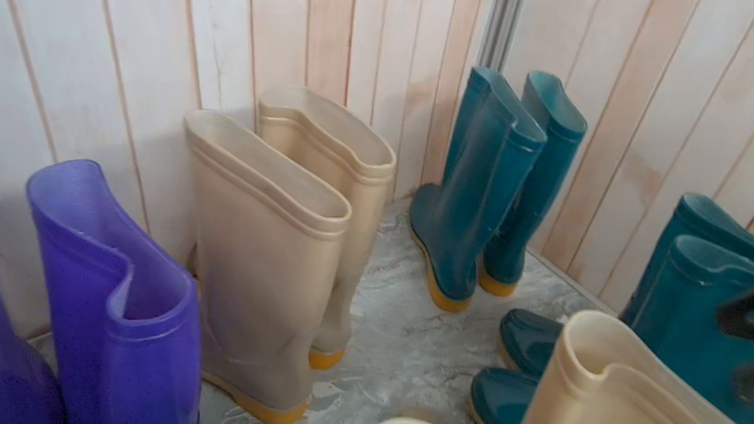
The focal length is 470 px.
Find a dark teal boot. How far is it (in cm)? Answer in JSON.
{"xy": [498, 139], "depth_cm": 50.7}
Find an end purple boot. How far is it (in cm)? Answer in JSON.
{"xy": [122, 294], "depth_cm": 24.5}
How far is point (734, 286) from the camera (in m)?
0.371
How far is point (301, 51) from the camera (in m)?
0.574
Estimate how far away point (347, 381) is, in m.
0.524
